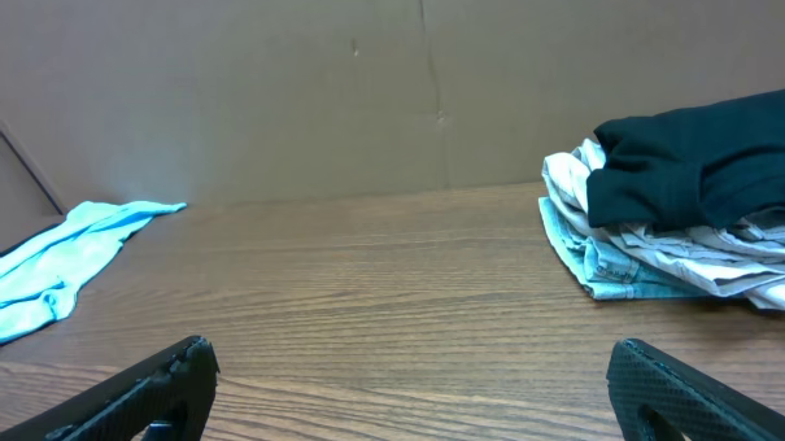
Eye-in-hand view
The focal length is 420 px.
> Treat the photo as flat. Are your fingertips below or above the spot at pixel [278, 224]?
Below.
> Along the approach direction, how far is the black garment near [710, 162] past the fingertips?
21.6 cm.
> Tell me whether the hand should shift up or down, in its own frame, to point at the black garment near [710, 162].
Down.
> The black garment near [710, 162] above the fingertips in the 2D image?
Yes.
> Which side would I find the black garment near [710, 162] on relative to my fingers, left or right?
Right.
